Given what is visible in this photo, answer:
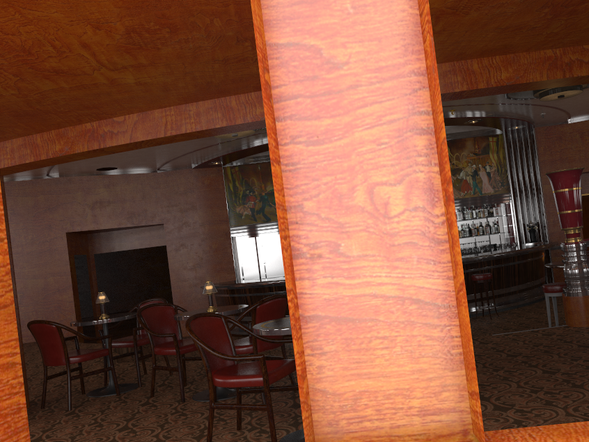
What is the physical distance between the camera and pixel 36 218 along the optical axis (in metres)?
12.2

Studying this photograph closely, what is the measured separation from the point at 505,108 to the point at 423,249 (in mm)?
10367

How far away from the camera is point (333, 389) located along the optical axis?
5.40 ft

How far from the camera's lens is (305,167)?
1.68m

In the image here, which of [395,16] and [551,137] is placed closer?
[395,16]

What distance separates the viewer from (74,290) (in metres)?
12.3

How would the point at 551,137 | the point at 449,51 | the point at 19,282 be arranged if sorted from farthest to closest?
the point at 551,137 > the point at 19,282 > the point at 449,51

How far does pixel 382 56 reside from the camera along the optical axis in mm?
1660

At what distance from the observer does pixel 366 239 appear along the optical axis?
5.41ft

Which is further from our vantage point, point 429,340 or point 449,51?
point 449,51

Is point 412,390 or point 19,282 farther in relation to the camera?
point 19,282

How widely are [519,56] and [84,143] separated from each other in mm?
3090

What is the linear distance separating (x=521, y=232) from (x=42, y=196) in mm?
10080

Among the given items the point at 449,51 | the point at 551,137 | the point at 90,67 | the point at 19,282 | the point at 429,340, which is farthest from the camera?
the point at 551,137

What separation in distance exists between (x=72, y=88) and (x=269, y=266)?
10268 mm

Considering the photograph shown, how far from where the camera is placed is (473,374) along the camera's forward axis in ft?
4.88

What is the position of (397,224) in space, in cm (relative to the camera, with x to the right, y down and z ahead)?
(27, 1, 164)

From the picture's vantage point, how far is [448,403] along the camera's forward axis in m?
1.61

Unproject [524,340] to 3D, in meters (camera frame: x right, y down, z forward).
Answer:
(2.24, 1.16, 5.97)

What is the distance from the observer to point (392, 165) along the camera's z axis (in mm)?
1648

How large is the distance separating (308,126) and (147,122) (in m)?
2.96

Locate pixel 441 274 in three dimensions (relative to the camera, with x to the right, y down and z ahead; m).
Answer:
(0.39, 0.14, 1.62)

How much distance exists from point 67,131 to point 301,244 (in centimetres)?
344
